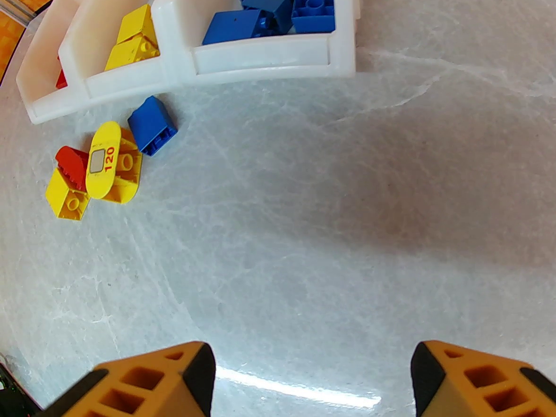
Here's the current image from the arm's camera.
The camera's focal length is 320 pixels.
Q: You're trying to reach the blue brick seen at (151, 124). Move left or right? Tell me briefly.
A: The blue brick seen at (151, 124)? left.
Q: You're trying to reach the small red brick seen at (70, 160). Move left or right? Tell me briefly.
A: The small red brick seen at (70, 160)? left.
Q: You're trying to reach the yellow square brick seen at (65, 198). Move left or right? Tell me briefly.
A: The yellow square brick seen at (65, 198)? left.
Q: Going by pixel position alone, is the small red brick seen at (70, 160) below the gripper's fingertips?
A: No.
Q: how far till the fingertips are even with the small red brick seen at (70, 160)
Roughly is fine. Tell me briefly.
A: That'd be 6 inches.
